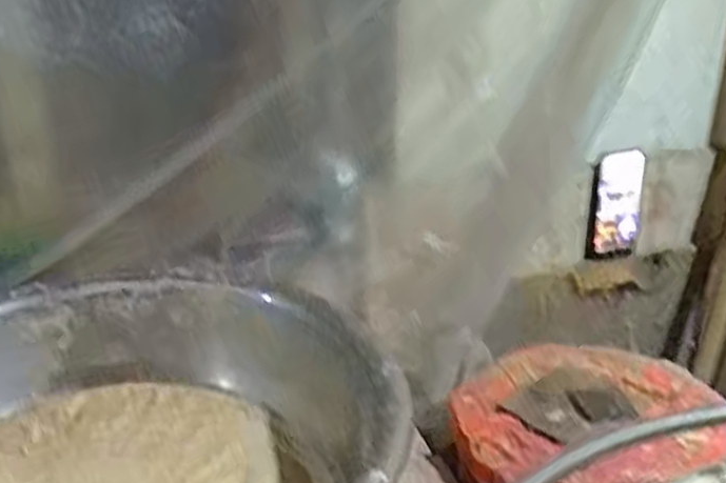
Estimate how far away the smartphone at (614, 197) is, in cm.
119.5
